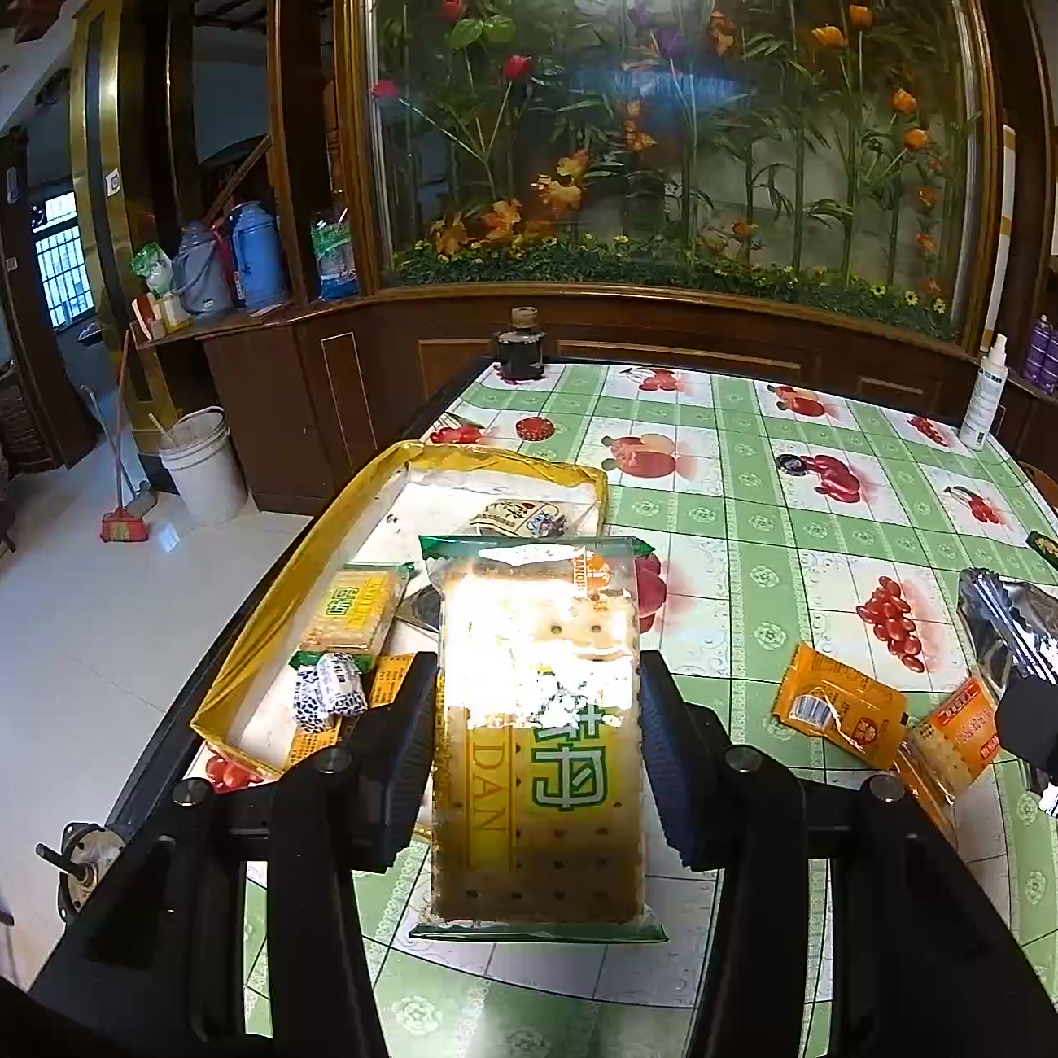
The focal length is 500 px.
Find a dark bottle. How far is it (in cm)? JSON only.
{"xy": [521, 347], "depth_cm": 62.7}
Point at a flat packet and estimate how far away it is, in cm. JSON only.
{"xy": [521, 518], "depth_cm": 34.1}
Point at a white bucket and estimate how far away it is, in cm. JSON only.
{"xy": [203, 465], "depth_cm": 156.3}
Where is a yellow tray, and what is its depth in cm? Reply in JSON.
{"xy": [295, 596], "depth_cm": 30.9}
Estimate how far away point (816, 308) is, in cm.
110.9
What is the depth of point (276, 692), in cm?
27.8
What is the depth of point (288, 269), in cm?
131.5
